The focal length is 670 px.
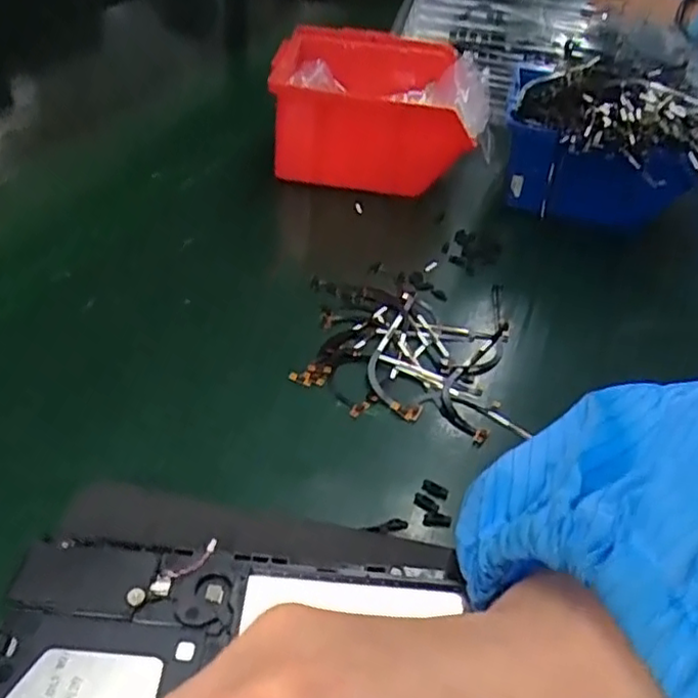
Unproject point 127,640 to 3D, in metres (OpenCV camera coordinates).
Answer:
(-0.063, 0.082, 0.189)

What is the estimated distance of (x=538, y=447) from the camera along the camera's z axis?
207 mm

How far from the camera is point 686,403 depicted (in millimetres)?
208

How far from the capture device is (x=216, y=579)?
0.662 feet

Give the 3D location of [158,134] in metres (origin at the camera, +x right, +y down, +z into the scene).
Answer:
(-0.393, -0.442, 1.376)

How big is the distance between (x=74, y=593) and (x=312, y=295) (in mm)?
207

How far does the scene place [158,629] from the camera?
191 mm

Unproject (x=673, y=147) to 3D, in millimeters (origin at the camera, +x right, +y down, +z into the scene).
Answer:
(183, -113, 375)

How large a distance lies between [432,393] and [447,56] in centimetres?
28.9

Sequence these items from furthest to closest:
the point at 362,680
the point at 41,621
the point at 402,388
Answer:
the point at 402,388 → the point at 41,621 → the point at 362,680

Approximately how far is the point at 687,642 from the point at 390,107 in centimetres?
32.9

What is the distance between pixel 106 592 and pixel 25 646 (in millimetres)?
24

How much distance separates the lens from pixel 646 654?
0.465 feet

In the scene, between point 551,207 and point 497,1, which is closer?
point 551,207

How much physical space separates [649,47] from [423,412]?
44.4cm

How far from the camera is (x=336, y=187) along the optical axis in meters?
0.44

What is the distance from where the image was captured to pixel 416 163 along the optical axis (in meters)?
0.42

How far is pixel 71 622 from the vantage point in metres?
0.19

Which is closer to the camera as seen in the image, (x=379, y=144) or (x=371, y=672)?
(x=371, y=672)

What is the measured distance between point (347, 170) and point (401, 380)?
0.18 metres

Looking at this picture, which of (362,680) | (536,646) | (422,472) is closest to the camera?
(362,680)

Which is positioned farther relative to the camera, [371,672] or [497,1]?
[497,1]

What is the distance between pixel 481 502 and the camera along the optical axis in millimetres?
205
